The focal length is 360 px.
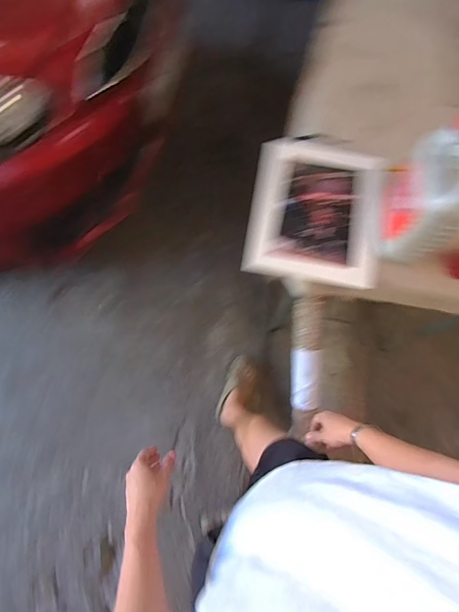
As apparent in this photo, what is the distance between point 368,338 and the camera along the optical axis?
1.46m

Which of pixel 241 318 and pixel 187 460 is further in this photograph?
pixel 241 318

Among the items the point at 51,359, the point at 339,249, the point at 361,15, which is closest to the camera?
the point at 339,249

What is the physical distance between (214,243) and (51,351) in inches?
29.71

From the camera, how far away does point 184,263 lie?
4.820ft

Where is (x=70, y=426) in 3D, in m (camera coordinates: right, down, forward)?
(-0.577, 0.438, 1.311)

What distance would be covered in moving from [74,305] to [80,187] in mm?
430

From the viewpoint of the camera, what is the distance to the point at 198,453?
132.8 cm

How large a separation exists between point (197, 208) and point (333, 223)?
0.76m

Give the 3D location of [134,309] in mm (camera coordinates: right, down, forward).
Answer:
(-366, 15, 1392)

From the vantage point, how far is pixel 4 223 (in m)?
1.17

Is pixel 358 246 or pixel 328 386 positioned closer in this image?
pixel 358 246

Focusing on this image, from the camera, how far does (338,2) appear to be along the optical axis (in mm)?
1056

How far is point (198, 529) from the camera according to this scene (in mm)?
1232

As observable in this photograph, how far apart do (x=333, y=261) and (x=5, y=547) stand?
137.8 centimetres

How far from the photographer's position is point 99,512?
4.081ft

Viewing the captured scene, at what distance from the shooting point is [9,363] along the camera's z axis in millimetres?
1374

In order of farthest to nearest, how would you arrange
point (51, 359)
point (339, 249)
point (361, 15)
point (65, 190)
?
1. point (51, 359)
2. point (65, 190)
3. point (361, 15)
4. point (339, 249)

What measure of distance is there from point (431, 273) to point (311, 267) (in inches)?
10.52

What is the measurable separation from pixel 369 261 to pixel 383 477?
501 millimetres

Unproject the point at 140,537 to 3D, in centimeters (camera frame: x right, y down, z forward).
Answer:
(-12.4, 32.0, 50.0)

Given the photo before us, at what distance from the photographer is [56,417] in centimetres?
132.2

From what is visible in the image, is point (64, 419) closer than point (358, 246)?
No
